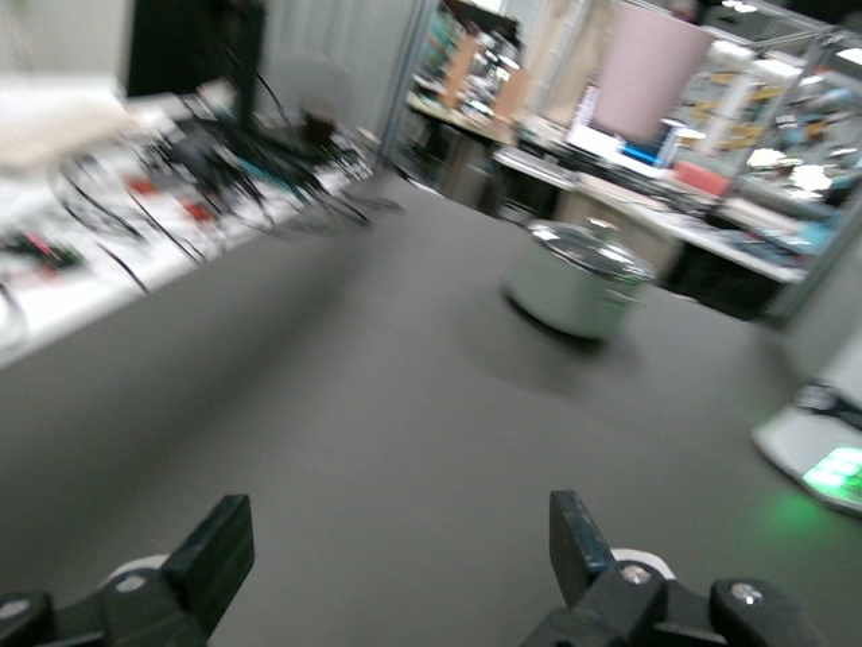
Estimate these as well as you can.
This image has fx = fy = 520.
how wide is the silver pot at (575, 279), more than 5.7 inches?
yes
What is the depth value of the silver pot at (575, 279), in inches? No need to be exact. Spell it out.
thirty-five inches
